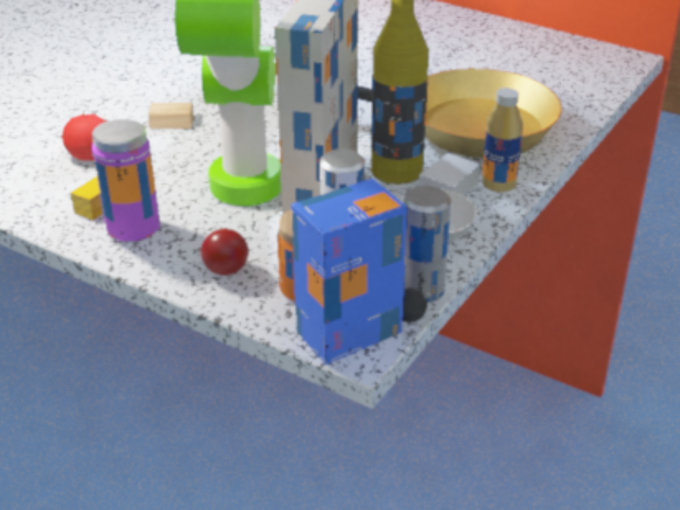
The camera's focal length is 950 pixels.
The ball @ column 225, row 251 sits 112 cm from the camera.
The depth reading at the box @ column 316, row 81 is 111 cm.
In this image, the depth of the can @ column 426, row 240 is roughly 106 cm.
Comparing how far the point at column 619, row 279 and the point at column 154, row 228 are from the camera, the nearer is the point at column 154, row 228.
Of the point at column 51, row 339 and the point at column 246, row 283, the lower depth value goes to the point at column 246, row 283.
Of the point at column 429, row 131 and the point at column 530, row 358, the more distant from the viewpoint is the point at column 530, row 358.
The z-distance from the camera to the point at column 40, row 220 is 126 cm.
